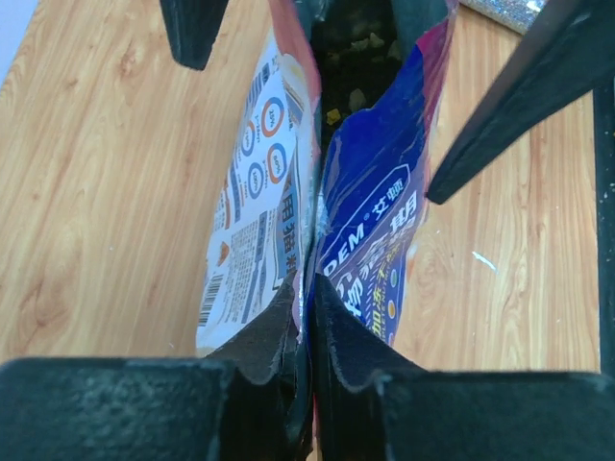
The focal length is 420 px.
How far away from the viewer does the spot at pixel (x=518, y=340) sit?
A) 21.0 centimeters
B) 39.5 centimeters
B
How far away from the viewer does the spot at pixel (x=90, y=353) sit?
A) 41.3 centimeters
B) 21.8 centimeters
A
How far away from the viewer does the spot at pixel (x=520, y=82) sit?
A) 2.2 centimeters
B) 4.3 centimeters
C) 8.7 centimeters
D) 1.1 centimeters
C
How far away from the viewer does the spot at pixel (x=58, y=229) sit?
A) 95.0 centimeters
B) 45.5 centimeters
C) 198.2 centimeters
B
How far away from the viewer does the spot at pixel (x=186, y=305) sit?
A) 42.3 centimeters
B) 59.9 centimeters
A
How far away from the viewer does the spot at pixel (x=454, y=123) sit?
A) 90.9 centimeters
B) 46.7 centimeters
B
